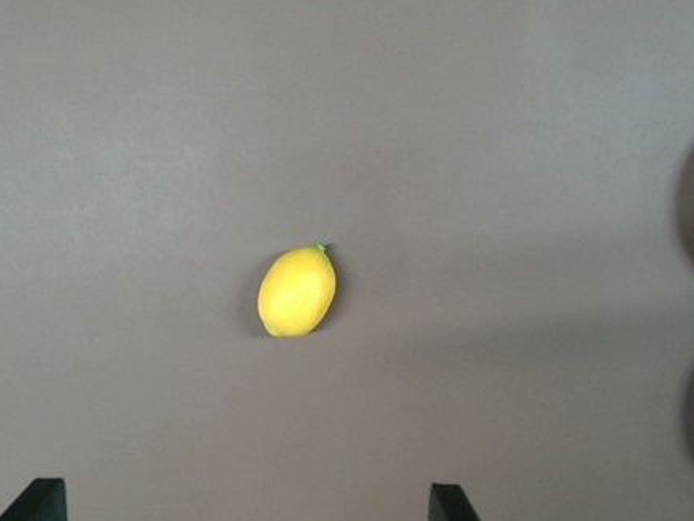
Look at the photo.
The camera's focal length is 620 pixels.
Need depth of the lemon @ [296, 293] from the camera. Use mm. No need to be exact. Answer: 540mm.
Need depth of the surface at [180, 151] from the camera. Use mm. No need to be exact. Answer: 572mm.
Need depth of the surface at [37, 21] from the camera. Use mm. No need to be exact. Answer: 556mm.
